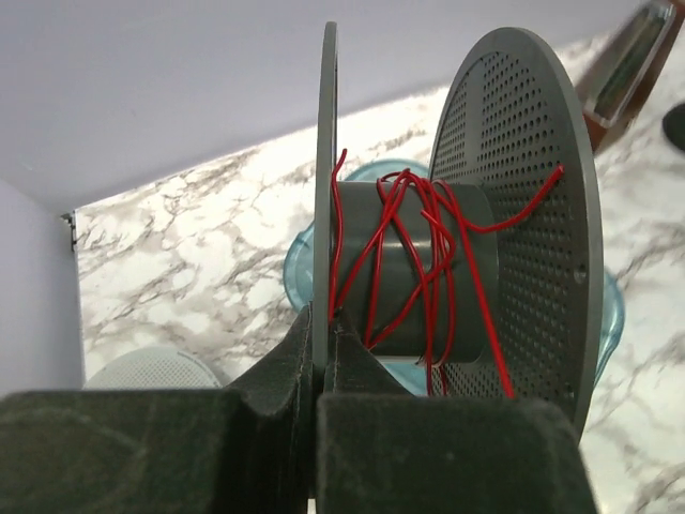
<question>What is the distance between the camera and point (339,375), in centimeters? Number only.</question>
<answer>8.5</answer>
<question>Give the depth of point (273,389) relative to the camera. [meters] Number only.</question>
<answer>0.077</answer>
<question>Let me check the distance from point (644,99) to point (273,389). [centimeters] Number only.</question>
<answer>70.4</answer>
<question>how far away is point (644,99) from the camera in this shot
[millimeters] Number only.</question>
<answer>575</answer>
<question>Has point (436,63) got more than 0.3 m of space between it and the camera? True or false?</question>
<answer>True.</answer>
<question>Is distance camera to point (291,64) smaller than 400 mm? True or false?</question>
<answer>False.</answer>
